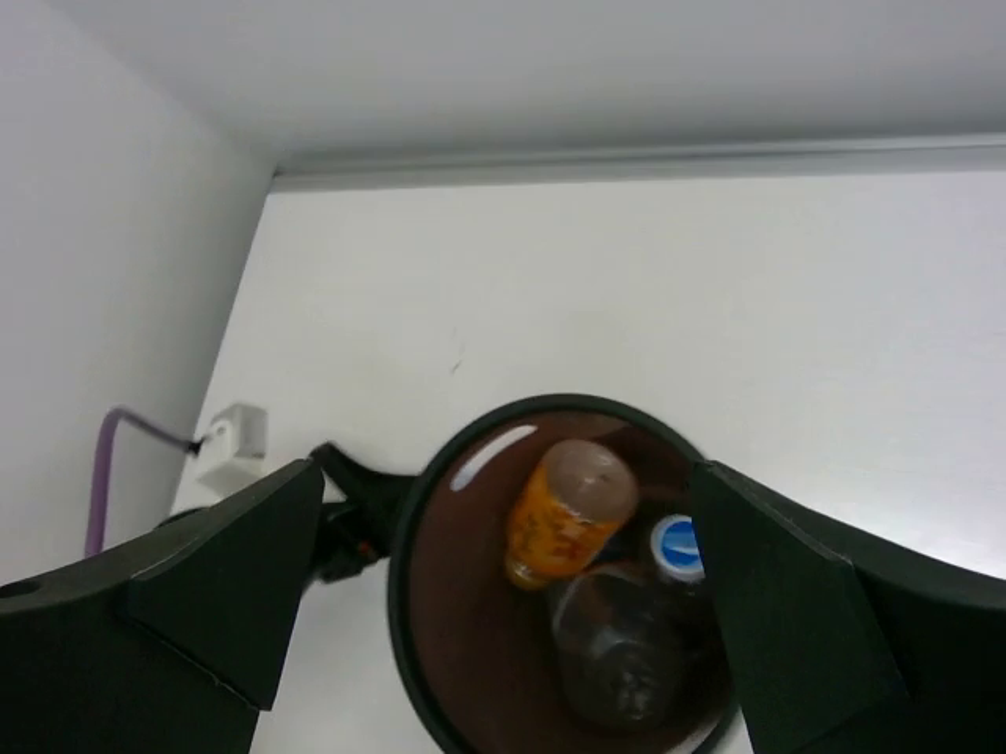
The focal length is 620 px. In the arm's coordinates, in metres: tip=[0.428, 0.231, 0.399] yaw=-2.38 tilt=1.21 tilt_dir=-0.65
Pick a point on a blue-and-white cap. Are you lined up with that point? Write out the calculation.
Blue-and-white cap: at (671, 541)
Spot straight below the gripper: (656, 533)
Offset right in the picture ≈ 0.008 m
Offset up in the picture ≈ -0.003 m
Picture right, in the arm's axes = (cos(yaw), sin(yaw)) = (cos(-2.38), sin(-2.38)) = (-0.724, -0.690)
Picture up, in the arm's axes = (-sin(yaw), cos(yaw)) = (0.690, -0.724)
Move = offset right · picture right + offset up · picture up = 0.008 · (-0.724, -0.690) + (-0.003) · (0.690, -0.724) = (-0.008, -0.003) m
New position = tip + move = (0.428, 0.231) + (-0.008, -0.003) = (0.420, 0.228) m
Length of the move = √((-0.008)² + (-0.003)²) = 0.009 m
Lined up (within 0.02 m)? 0.009 < 0.02, so yes
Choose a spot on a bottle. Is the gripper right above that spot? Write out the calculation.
Bottle: at (577, 495)
Spot straight below the gripper: (656, 533)
Offset right in the picture ≈ -0.049 m
Offset up in the picture ≈ 0.026 m
Picture right, in the arm's axes = (cos(yaw), sin(yaw)) = (cos(-2.38), sin(-2.38)) = (-0.724, -0.690)
Picture up, in the arm's axes = (-sin(yaw), cos(yaw)) = (0.690, -0.724)
Move = offset right · picture right + offset up · picture up = -0.049 · (-0.724, -0.690) + 0.026 · (0.690, -0.724) = (0.053, 0.015) m
New position = tip + move = (0.428, 0.231) + (0.053, 0.015) = (0.481, 0.246) m
Length of the move = √(0.053² + 0.015²) = 0.055 m
Lined up (within 0.02 m)? 0.055 ≥ 0.02, so no
